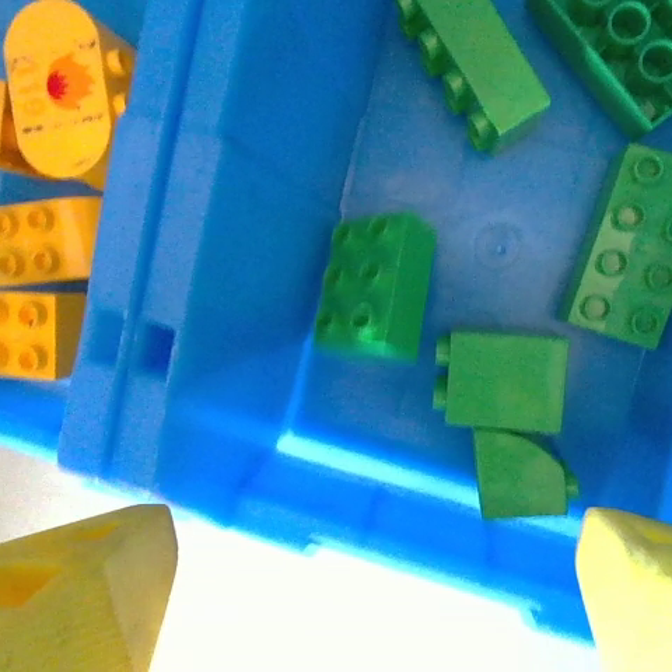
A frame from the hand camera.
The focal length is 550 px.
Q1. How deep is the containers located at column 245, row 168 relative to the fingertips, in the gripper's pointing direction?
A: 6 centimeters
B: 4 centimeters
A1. A

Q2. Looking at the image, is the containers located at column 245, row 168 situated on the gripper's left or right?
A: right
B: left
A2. B

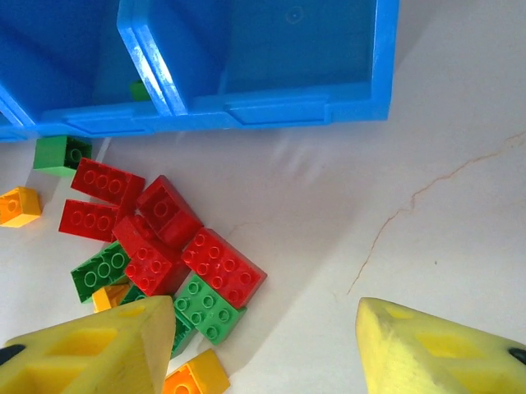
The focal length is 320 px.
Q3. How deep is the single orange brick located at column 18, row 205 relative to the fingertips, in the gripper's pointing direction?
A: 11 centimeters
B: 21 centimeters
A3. B

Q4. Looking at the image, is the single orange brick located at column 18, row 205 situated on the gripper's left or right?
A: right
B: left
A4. B

